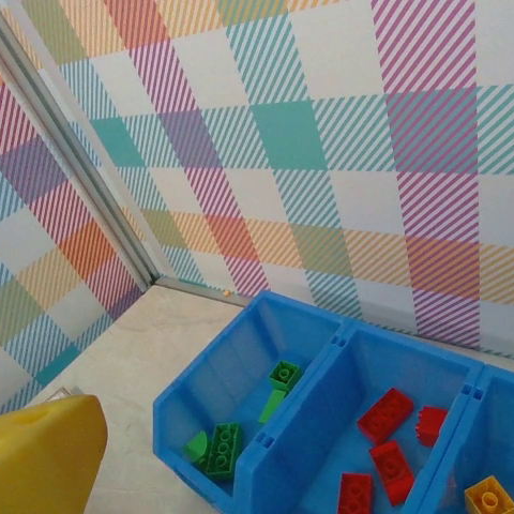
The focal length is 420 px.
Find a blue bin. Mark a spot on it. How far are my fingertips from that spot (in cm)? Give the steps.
Where the fingertips would meet: pixel (312, 417), depth ≈ 9.3 cm
Blue bin: pixel (314, 443), depth ≈ 46.7 cm
Forward = object depth - fingertip depth = 46.7 - 9.3 = 37.4 cm
Right of the fingertips ≈ 0.8 cm
Down from the fingertips ≈ 17.1 cm
Distance = sqrt(forward^2 + right^2 + down^2) = sqrt(37.4^2 + 0.8^2 + 17.1^2) = 41.1 cm
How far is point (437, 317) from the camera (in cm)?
58.2
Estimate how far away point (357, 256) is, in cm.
58.6
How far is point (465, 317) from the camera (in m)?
0.56
